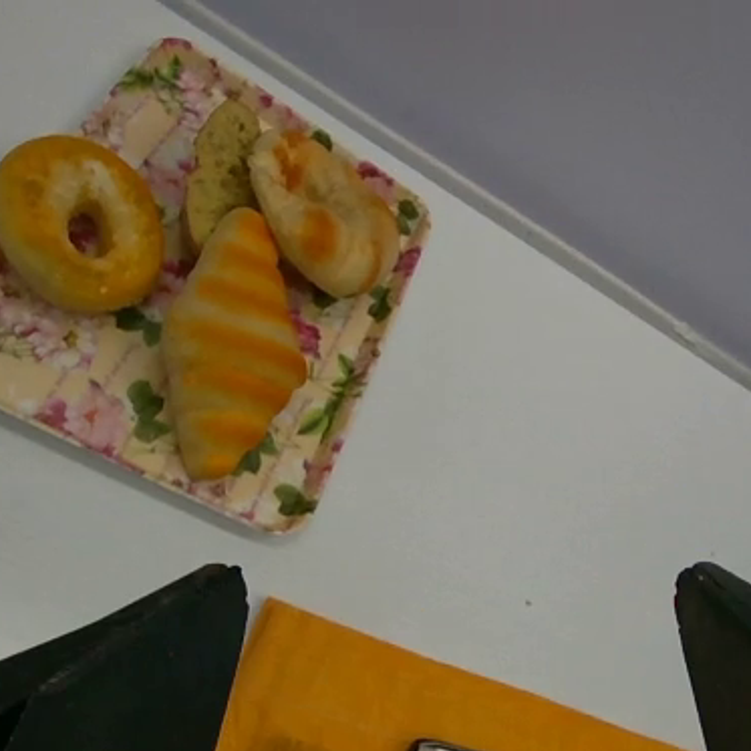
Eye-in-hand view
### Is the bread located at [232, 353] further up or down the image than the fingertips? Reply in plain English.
In the image, the bread located at [232, 353] appears further up.

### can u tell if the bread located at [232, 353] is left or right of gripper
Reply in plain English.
Relative to the end effector, the bread located at [232, 353] falls on the left.

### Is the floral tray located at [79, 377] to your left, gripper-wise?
yes

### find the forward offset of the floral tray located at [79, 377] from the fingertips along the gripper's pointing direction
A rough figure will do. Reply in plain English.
Depth-wise, along the approach, the floral tray located at [79, 377] lies in front of the fingers by 23 cm.

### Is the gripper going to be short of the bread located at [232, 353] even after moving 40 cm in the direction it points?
no

